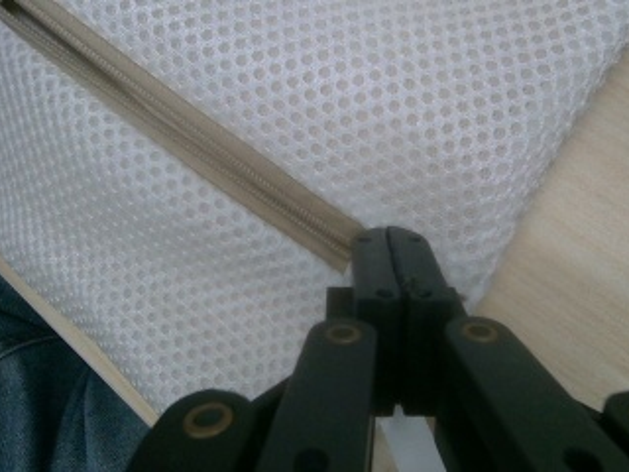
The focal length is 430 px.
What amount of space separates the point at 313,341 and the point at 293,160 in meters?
0.055

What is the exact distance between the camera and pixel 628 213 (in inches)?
3.68

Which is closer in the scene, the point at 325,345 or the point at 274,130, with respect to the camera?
the point at 325,345

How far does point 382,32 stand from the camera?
0.365ft

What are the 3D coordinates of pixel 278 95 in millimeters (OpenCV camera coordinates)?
(-9, -37, 113)

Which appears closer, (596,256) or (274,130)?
(596,256)

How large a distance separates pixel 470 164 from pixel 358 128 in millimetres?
29

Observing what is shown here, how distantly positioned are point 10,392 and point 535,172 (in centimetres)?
24.0

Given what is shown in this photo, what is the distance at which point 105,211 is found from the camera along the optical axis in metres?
0.126

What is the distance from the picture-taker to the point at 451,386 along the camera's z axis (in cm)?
6.3

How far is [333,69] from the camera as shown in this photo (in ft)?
0.367

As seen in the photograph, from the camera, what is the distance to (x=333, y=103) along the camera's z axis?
11.0 cm

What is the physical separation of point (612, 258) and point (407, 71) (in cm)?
6.7

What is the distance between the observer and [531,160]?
9.8cm

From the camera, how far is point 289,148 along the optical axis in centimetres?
11.0

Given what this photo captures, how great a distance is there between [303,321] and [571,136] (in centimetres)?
7.7

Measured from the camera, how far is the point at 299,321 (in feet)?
0.327

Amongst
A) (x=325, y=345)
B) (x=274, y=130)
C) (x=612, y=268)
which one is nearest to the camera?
(x=325, y=345)

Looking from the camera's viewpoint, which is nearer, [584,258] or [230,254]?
[584,258]

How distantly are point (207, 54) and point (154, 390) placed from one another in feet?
0.301

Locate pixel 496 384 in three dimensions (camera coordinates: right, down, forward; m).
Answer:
(0.023, 0.019, 0.053)

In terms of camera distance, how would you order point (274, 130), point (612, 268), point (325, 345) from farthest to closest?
point (274, 130) → point (612, 268) → point (325, 345)

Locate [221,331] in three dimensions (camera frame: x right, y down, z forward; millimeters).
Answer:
(-25, 25, 116)
